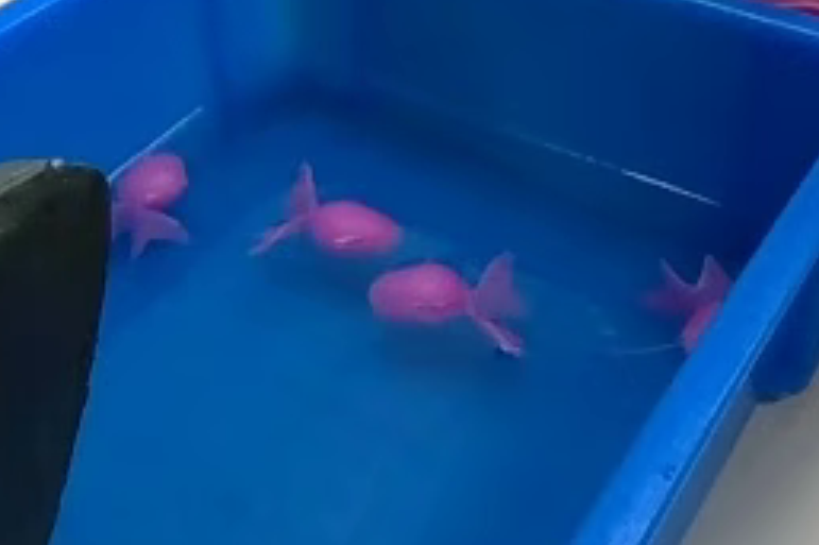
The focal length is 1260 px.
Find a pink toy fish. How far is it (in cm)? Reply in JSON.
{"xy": [422, 294], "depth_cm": 30.4}
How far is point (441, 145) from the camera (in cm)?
36.2
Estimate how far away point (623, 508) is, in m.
0.188
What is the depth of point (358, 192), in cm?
34.4
